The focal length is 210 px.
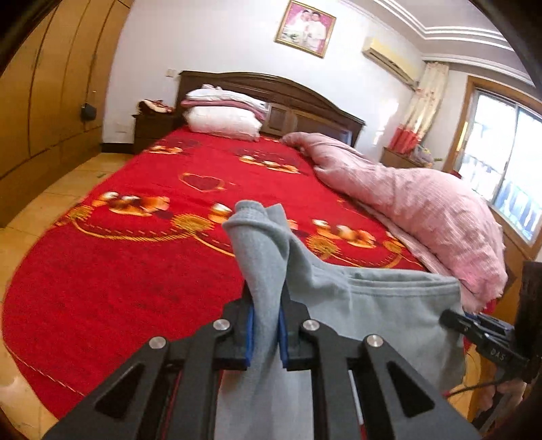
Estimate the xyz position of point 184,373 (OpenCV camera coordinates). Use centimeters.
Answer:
(-2.4, 4.4, 5.0)

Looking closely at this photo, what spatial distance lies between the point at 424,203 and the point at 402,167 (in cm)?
208.2

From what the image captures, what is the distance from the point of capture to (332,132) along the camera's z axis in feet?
6.607

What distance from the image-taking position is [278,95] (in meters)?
1.783

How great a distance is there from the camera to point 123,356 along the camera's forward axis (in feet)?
0.556

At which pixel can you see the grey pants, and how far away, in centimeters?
(383, 305), 15.6 centimeters

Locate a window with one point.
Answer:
(501, 162)

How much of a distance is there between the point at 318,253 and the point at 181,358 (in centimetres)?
40.9

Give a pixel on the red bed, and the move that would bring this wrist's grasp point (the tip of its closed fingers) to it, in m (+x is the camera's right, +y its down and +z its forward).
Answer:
[142, 271], offset (-0.183, 0.026, 0.148)

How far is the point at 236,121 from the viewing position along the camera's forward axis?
131.8cm

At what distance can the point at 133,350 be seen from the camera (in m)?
0.180

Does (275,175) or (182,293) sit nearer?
(182,293)

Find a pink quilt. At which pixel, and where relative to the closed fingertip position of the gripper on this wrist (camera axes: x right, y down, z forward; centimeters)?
(423, 210), offset (54.1, -10.5, 40.7)

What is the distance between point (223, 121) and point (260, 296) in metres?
1.473

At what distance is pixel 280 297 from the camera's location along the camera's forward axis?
0.096 meters

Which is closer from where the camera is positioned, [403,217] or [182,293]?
[182,293]

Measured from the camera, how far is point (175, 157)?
0.790 metres

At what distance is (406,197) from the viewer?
592 millimetres

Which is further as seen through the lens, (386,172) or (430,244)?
(386,172)

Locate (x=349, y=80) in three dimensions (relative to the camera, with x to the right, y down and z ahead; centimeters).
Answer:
(98.0, -170.8, 173.0)

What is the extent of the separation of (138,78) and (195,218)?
2.243 meters
